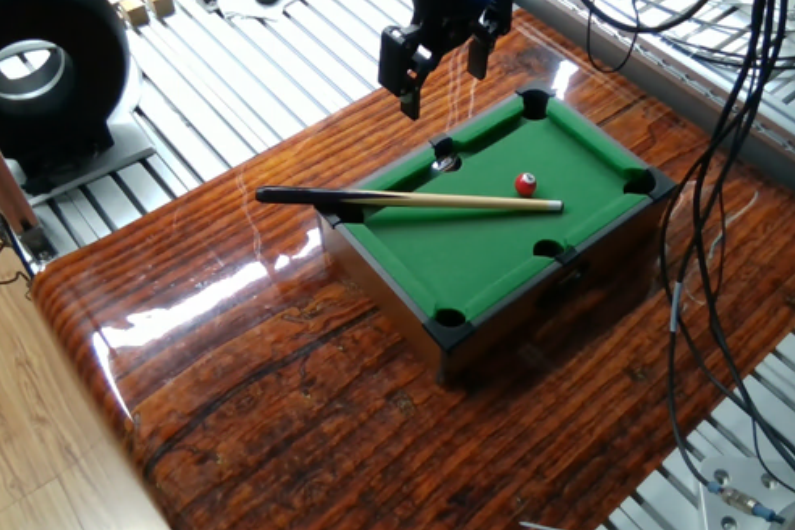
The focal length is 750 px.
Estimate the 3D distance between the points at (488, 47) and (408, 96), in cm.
10.1
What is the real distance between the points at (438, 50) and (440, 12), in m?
0.04
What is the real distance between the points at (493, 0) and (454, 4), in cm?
8.9
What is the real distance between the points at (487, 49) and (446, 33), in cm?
8.4
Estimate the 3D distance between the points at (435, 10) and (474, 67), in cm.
13.4
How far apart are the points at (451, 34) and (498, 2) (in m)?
0.07
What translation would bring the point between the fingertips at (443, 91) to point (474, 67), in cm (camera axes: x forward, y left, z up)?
1.4, -3.1, 2.7
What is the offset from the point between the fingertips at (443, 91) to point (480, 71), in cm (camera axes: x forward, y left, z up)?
1.0, -3.8, 2.2
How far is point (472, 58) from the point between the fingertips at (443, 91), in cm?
4.6
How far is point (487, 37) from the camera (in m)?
0.71
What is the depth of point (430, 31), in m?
0.65
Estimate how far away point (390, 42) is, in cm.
64.2
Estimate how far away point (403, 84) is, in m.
0.67
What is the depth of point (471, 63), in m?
0.76
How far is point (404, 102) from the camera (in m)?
0.70
